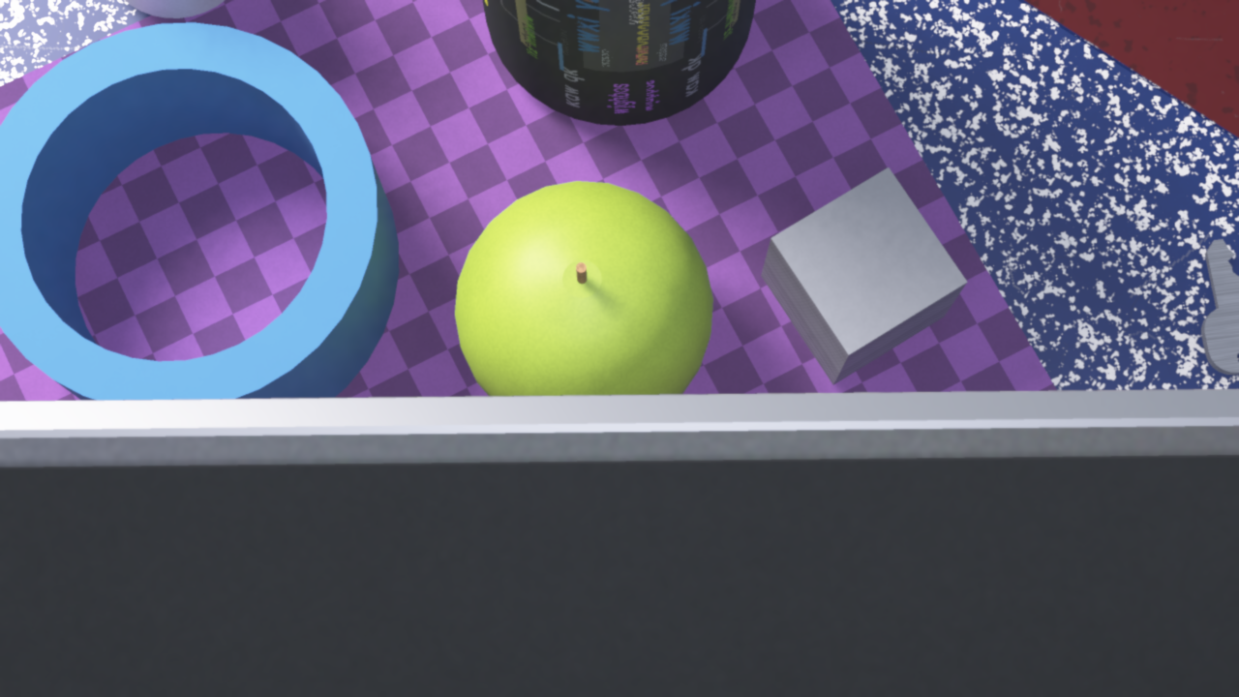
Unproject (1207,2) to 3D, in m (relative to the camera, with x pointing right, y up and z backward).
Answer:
(0.392, 0.231, -1.265)

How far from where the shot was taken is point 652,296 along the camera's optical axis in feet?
1.499

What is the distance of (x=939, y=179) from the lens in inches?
20.67

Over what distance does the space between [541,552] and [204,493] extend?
6.1 centimetres

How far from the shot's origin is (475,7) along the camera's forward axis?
53.5 cm

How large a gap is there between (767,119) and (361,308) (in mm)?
128

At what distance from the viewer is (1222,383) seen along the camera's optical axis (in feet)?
1.679

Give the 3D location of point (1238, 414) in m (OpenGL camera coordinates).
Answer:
(0.104, -0.011, -0.319)

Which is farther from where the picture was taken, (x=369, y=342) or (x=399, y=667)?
(x=369, y=342)

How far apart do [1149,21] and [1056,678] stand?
0.965 metres

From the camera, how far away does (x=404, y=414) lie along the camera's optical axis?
320mm

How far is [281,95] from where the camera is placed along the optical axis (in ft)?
1.569

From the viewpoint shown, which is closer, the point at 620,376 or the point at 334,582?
the point at 334,582

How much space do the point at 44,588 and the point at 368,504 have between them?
0.067 meters

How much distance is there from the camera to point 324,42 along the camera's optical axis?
533 millimetres

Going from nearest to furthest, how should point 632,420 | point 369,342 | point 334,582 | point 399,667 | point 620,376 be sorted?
point 632,420, point 334,582, point 399,667, point 620,376, point 369,342

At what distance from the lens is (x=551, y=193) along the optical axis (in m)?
0.471
